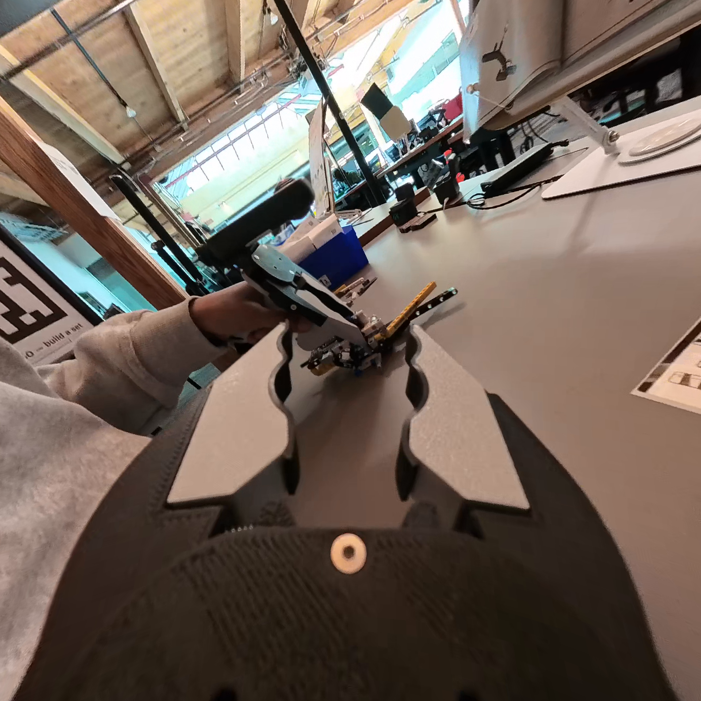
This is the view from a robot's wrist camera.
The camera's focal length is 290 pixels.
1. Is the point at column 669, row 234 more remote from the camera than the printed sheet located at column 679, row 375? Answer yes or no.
Yes
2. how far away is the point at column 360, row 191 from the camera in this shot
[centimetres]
I'd estimate 441.1 centimetres.
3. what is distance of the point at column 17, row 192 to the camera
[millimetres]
It's about 3839 millimetres away.
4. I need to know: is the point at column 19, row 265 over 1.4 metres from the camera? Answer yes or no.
No
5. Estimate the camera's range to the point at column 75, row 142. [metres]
4.190 metres or so.
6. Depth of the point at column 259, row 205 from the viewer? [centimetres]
Approximately 26.4 centimetres.
